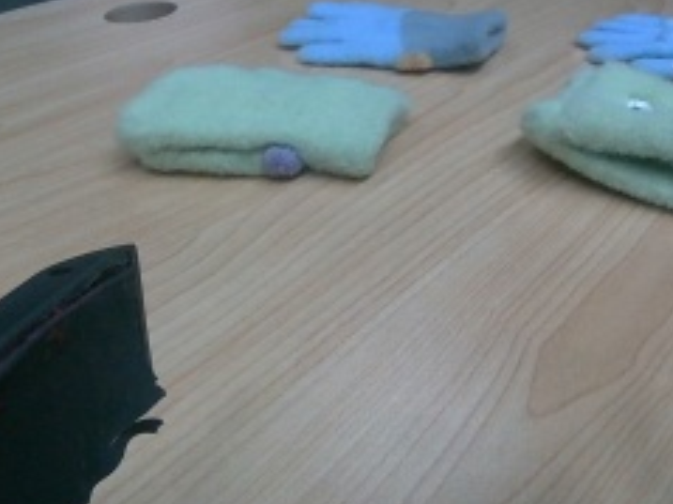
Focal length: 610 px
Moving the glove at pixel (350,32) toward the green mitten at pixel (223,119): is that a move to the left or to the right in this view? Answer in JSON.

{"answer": "left"}

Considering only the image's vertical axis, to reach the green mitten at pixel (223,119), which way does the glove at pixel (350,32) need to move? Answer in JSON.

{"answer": "down"}

